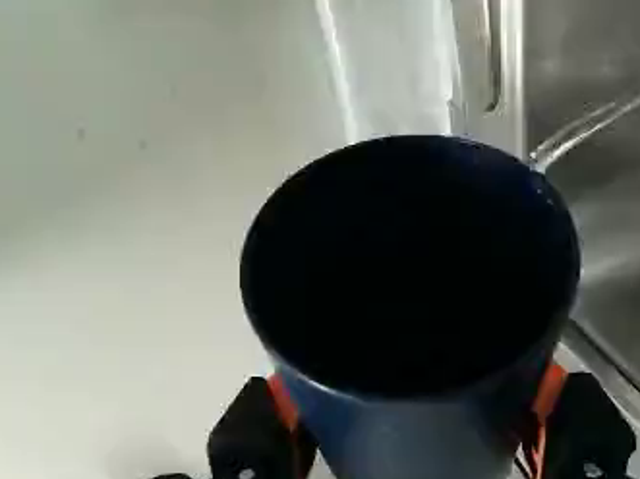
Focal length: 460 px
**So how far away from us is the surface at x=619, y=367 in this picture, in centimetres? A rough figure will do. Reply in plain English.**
The surface at x=619, y=367 appears at a camera distance of 26 cm.

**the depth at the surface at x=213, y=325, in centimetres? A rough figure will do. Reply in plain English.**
From the viewpoint of this photo, the surface at x=213, y=325 is 52 cm away.

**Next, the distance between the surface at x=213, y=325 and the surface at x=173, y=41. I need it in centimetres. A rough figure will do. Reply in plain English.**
The surface at x=213, y=325 and the surface at x=173, y=41 sit about 27 cm from each other.

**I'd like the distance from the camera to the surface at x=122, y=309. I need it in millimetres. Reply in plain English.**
Relative to the camera, the surface at x=122, y=309 sits at a depth of 494 mm.

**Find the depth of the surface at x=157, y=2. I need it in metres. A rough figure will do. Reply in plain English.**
The surface at x=157, y=2 lies at roughly 0.39 m from the camera.

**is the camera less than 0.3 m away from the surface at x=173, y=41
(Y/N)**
N.

